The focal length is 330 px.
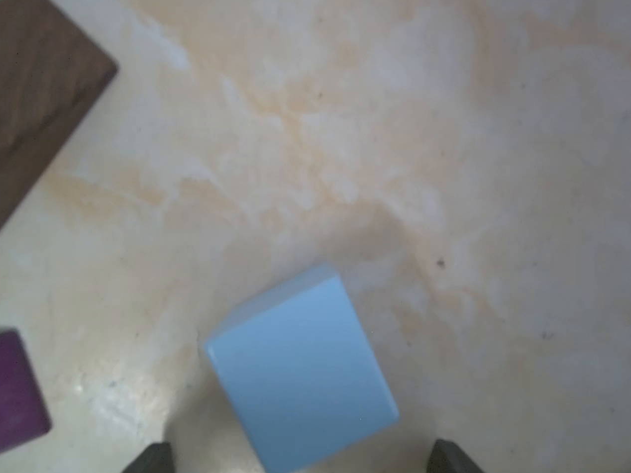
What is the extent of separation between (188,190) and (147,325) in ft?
0.122

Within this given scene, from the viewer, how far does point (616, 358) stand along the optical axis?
96 mm

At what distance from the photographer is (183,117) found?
9.1cm

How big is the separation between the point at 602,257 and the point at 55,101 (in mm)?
147

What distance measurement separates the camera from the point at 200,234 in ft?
0.300

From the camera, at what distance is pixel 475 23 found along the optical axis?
0.093 meters

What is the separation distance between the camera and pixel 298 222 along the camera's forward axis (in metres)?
0.092

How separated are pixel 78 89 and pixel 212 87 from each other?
0.032m

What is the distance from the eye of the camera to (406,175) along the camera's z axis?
0.093 metres

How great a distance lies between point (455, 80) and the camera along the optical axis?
9.3 cm

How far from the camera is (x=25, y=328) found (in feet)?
0.296

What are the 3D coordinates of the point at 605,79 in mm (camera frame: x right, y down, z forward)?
(76, -38, 94)

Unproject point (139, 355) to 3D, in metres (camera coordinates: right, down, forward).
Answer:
(-0.050, 0.032, 0.091)

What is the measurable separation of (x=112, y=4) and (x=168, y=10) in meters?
0.015

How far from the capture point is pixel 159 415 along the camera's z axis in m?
0.092

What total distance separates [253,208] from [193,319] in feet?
0.110

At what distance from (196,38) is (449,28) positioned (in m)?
0.066

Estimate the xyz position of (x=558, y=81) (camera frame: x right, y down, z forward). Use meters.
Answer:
(0.064, -0.038, 0.094)
